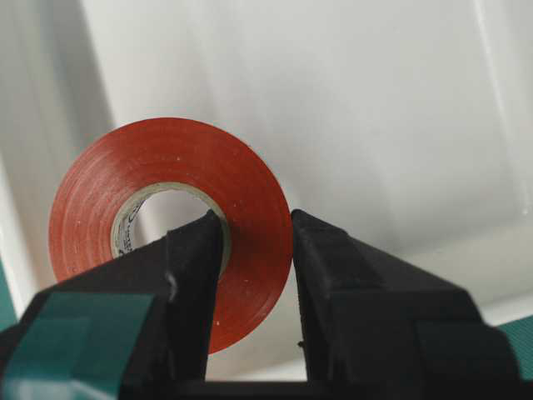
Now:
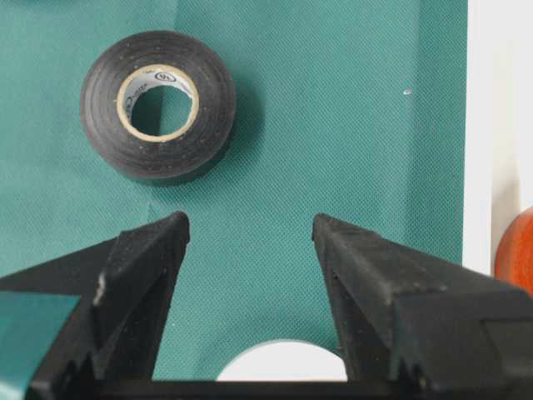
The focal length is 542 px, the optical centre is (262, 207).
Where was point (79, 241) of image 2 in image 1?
out of view
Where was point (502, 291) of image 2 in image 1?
on the gripper
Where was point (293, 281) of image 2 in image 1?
out of view
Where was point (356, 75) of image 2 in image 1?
out of view
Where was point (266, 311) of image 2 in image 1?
out of view
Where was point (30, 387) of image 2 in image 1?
on the gripper
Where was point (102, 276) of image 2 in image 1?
on the gripper
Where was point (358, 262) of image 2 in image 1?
on the gripper
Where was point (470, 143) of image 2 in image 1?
out of view
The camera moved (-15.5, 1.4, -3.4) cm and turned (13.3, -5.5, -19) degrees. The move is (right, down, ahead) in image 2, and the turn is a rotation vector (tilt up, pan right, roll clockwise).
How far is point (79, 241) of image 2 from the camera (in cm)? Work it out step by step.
Match in image 1: out of view, so can't triangulate
Depth by eye ≈ 25.0 cm
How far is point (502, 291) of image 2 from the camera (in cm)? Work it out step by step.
Match in image 1: it moves with the camera, so can't triangulate
Depth by eye ≈ 9.2 cm
